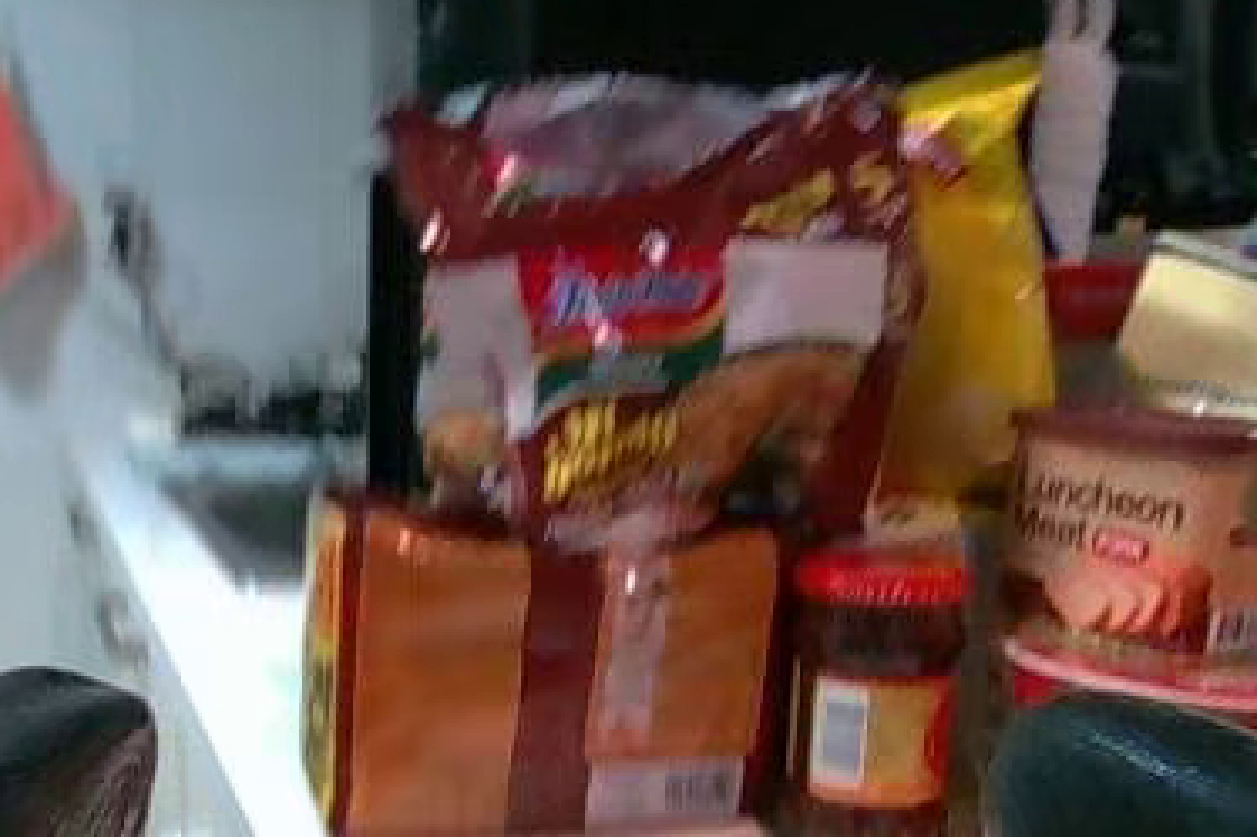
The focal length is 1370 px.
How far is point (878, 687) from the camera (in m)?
0.485
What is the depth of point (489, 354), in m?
0.483
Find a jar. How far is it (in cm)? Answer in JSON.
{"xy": [875, 606], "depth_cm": 48.1}
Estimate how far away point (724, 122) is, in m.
0.512
